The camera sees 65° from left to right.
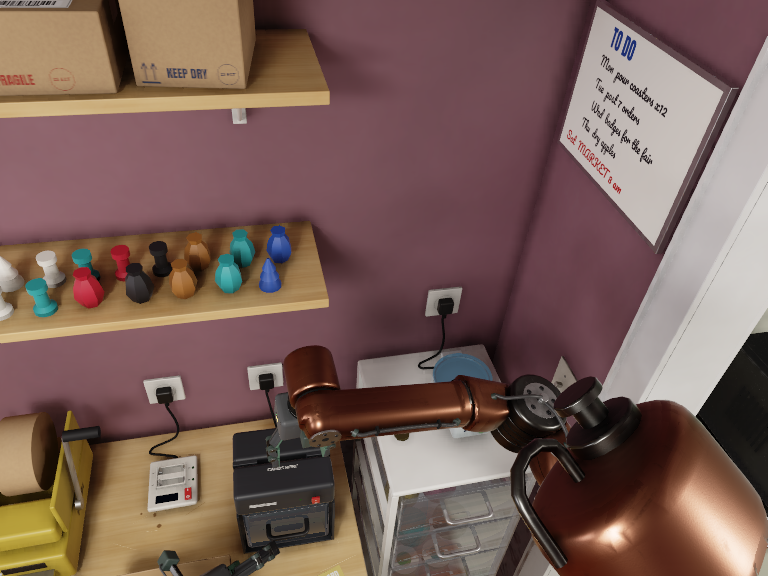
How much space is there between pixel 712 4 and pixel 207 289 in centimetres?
87.3

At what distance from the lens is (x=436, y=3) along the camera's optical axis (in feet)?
3.304

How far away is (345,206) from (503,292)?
0.501 meters

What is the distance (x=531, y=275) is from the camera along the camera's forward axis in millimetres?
1402

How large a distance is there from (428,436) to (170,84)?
3.026 feet

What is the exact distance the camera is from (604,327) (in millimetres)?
1129

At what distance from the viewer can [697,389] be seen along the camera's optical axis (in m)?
1.044

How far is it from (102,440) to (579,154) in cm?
131.8

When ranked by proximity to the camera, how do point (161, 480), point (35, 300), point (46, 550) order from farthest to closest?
point (161, 480) > point (46, 550) > point (35, 300)

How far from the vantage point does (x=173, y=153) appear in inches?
42.40

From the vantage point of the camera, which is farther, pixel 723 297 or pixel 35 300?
pixel 35 300

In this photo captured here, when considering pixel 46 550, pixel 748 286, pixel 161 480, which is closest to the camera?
pixel 748 286

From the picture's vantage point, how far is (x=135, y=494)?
143.0 centimetres

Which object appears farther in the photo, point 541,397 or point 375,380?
point 375,380

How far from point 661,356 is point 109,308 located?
90.0 cm

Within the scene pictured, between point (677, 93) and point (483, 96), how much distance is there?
0.370 m

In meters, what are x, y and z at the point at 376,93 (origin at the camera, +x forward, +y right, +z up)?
(1.089, -0.013, 0.349)

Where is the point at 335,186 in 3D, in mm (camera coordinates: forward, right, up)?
(1198, -96, 200)

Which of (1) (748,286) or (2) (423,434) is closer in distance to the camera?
(1) (748,286)

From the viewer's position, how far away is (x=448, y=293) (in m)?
1.459

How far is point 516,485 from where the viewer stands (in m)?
0.398

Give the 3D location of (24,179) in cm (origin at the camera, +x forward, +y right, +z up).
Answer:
(104.7, -62.0, 18.7)

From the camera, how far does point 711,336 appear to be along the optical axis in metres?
0.944
